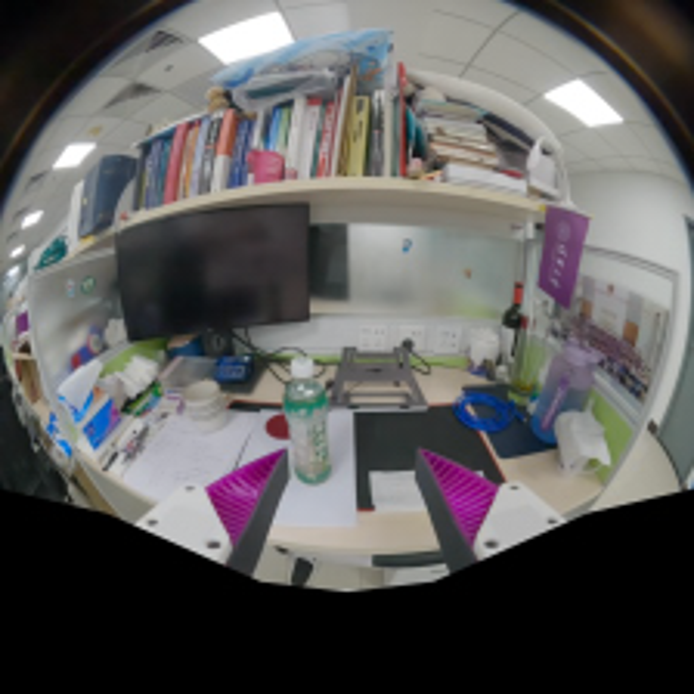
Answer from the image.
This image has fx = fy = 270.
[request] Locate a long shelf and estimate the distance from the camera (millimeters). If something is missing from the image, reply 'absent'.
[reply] 311,193, 490 mm
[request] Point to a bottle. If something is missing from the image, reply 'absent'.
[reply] 308,426
